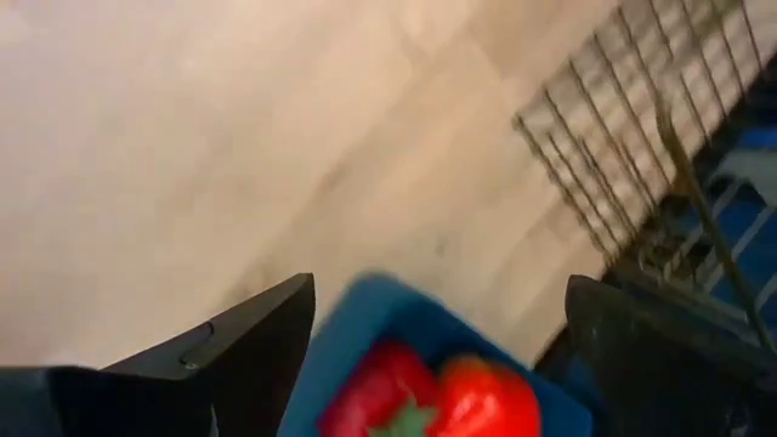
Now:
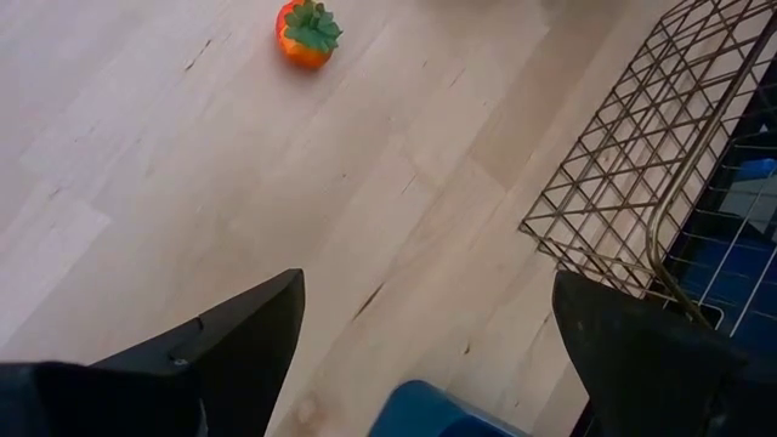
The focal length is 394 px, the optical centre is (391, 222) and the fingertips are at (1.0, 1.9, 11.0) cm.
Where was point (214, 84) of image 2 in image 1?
out of view
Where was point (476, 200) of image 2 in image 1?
[469, 86]
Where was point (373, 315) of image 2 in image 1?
[336, 197]
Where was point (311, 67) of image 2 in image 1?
out of view
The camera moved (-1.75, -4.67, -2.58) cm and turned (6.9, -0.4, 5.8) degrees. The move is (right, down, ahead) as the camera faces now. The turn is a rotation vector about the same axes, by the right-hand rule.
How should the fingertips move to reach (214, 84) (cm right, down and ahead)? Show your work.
Same point in image 1: out of view, so can't triangulate
Depth ≈ 21.4 cm
Right of the camera = (x − centre x) × depth / focal length = (214 − 391) × 21.4 / 394 = -9.6 cm
Down from the camera = (y − centre y) × depth / focal length = (84 − 222) × 21.4 / 394 = -7.5 cm
From the fingertips = (right, down, depth) − fingertips = (-9.6, -7.5, 21.4) − (1.0, 1.9, 11.0) = (-10.6, -9.4, 10.4) cm
Between the fingers? no
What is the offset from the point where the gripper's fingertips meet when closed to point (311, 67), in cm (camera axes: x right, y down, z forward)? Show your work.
Same point in image 1: out of view, so can't triangulate
Depth ≈ 22.5 cm
Right of the camera = (x − centre x) × depth / focal length = (311 − 391) × 22.5 / 394 = -4.6 cm
Down from the camera = (y − centre y) × depth / focal length = (67 − 222) × 22.5 / 394 = -8.9 cm
From the fingertips = (right, down, depth) − fingertips = (-4.6, -8.9, 22.5) − (1.0, 1.9, 11.0) = (-5.6, -10.8, 11.5) cm
Between the fingers? no
